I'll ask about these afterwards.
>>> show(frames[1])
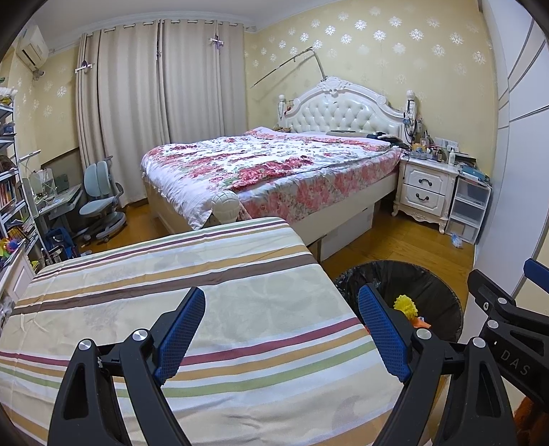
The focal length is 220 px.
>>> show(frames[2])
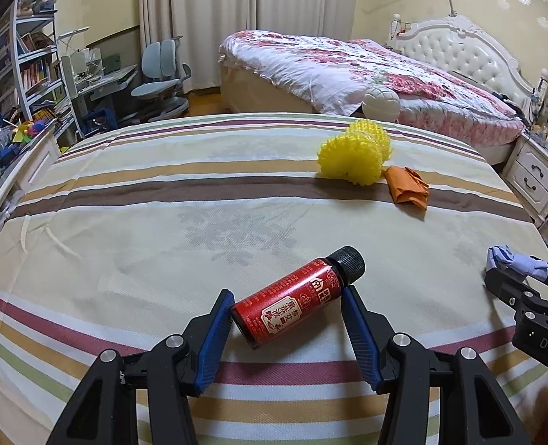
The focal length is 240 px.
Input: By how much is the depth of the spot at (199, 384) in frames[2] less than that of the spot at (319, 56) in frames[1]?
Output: 207.9 cm
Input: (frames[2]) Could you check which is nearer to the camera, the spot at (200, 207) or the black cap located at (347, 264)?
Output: the black cap located at (347, 264)
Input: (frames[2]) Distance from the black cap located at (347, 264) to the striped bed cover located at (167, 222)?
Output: 13.4 cm
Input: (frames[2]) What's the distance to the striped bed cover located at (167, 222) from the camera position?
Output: 17.2 cm
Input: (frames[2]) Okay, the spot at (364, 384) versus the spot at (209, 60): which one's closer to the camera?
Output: the spot at (364, 384)
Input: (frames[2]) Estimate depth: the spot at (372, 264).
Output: 14.4 cm
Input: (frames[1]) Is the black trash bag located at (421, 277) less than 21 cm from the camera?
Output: no
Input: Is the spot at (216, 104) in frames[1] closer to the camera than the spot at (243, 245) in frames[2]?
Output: no
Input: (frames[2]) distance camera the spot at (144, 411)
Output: 7.9 cm
